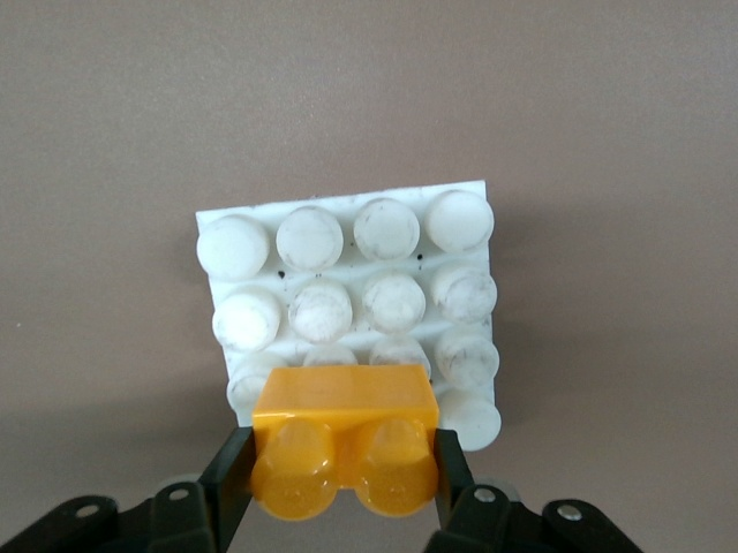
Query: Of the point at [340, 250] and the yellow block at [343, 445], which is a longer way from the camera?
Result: the point at [340, 250]
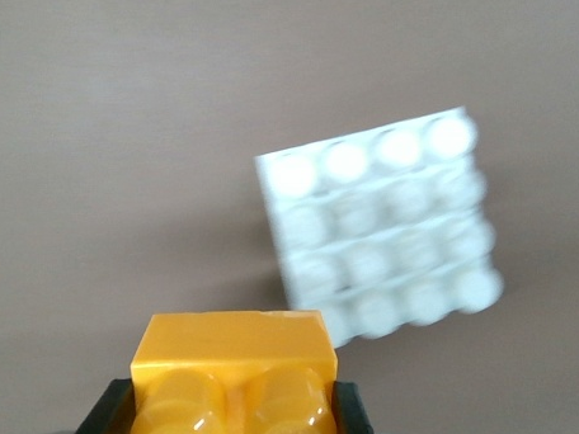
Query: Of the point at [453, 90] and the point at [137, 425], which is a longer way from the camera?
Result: the point at [453, 90]
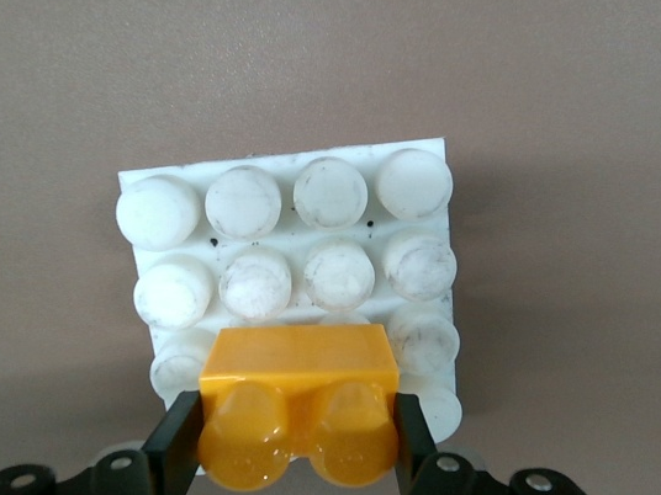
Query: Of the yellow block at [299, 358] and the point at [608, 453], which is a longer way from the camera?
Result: the point at [608, 453]
